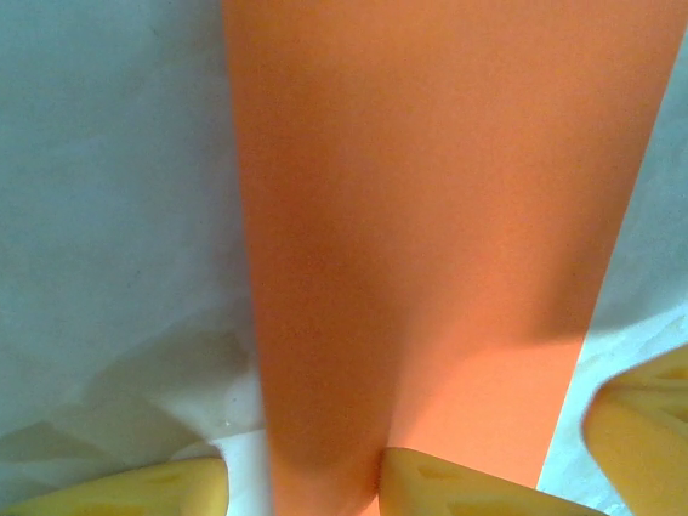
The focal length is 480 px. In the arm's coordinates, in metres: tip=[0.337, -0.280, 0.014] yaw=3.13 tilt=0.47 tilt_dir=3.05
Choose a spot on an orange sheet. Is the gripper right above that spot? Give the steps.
Orange sheet: pixel (441, 152)
Where the gripper would land: (294, 467)
Gap right in the picture: about 0.026 m
Gap up in the picture: about 0.058 m
Picture right, in the arm's axes = (cos(yaw), sin(yaw)) = (cos(3.13), sin(3.13)) = (-1.000, 0.012)
Picture up, in the arm's axes = (-sin(yaw), cos(yaw)) = (-0.012, -1.000)
Move = gap right * picture right + gap up * picture up = 0.026 * (-1.000, 0.012) + 0.058 * (-0.012, -1.000) = (-0.027, -0.058) m
New position = tip + move = (0.337, -0.280) + (-0.027, -0.058) = (0.310, -0.338) m
Length of the move = sqrt((-0.027)^2 + (-0.058)^2) = 0.064 m
Lined up (within 0.02 m)? 0.064 >= 0.02, so no
